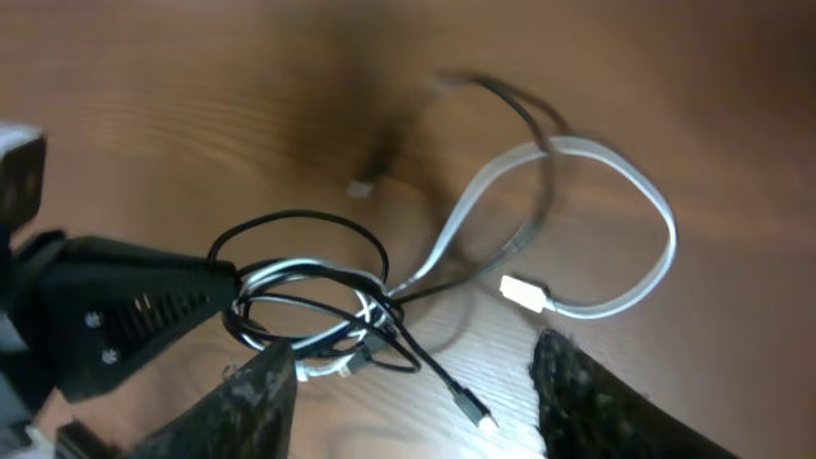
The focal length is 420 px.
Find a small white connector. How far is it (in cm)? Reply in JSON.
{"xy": [525, 293], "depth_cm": 26.5}
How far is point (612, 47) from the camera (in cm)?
24.0
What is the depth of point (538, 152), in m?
0.261
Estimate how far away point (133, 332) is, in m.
0.195
